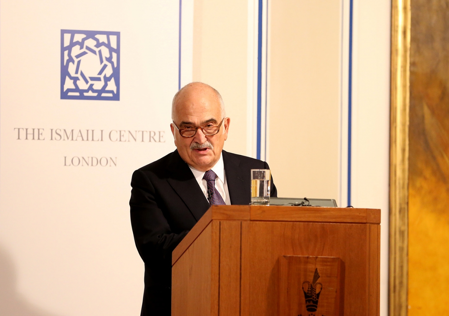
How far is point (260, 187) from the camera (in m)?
5.508
